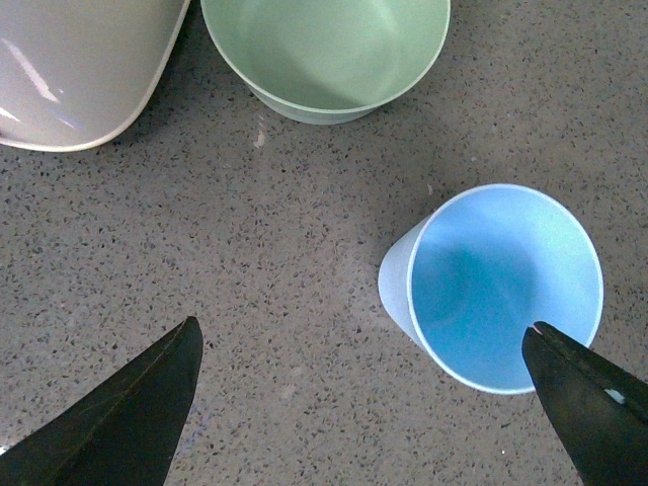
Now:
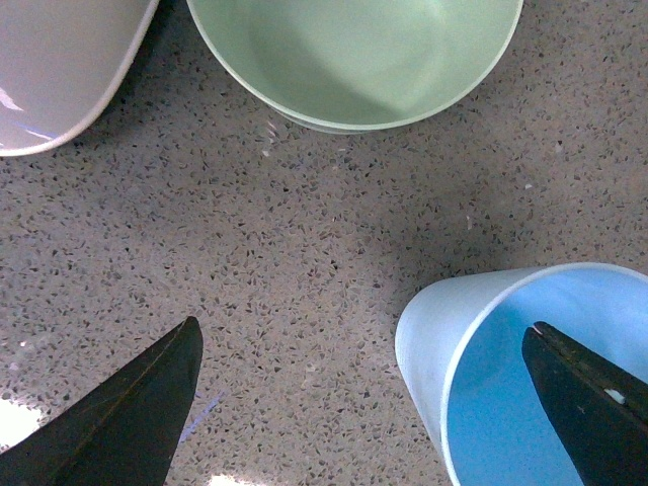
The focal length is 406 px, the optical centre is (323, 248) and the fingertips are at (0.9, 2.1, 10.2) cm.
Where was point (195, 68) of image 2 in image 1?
[207, 80]
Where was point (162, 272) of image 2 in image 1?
[188, 241]
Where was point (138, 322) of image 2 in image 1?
[170, 282]
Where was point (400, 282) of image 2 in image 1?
[379, 239]
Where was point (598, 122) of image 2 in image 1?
[523, 107]
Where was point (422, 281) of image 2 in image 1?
[396, 237]
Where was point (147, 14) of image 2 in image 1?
[173, 35]
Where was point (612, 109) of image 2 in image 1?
[532, 97]
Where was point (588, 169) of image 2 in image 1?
[519, 143]
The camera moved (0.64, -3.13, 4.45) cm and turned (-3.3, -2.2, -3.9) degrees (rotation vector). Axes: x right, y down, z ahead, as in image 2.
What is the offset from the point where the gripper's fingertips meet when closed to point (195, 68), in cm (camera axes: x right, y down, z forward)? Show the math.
In image 1: (207, 80)
Lens distortion: small
Corrected for the turn = (207, 80) rotated by (3.3, 2.2, 3.9) degrees = (233, 47)
Disparity in x = 233 - 195 = 38 px
Pixels from centre = 233 - 323 = -90 px
Depth = (focal length * move right - pixels from centre * move ahead) / disparity = (406 * 0.64 - (-90) * 4.45) / 38 = (259.84 - (-400.5)) / 38 = 660.34 / 38 = 17.4 cm
Right of the camera = (x - centre x) * depth / focal length = (195 - 323) * 17.4 / 406 = -5.5 cm
Down from the camera = (y - centre y) * depth / focal length = (68 - 248) * 17.4 / 406 = -7.7 cm
From the fingertips = (right, down, depth) - fingertips = (-5.5, -7.7, 17.4) - (0.9, 2.1, 10.2) = (-6.4, -9.8, 7.2) cm
If I closed now, would that point be between the fingertips? no
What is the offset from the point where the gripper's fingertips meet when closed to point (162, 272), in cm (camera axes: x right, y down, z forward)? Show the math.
In image 1: (188, 241)
Lens distortion: small
Corrected for the turn = (188, 241) rotated by (3.3, 2.2, 3.9) degrees = (206, 209)
Disparity in y = 209 - 272 = -63 px
Pixels from centre = 209 - 248 = -39 px
Depth = (focal length * move down - pixels from centre * move ahead) / disparity = (406 * (-3.13) - (-39) * 4.45) / (-63) = (-1270.78 - (-173.55)) / (-63) = -1097.23 / (-63) = 17.4 cm
Right of the camera = (x - centre x) * depth / focal length = (162 - 323) * 17.4 / 406 = -6.9 cm
Down from the camera = (y - centre y) * depth / focal length = (272 - 248) * 17.4 / 406 = 1.0 cm
From the fingertips = (right, down, depth) - fingertips = (-6.9, 1.0, 17.4) - (0.9, 2.1, 10.2) = (-7.8, -1.1, 7.2) cm
If I closed now, would that point be between the fingertips? no
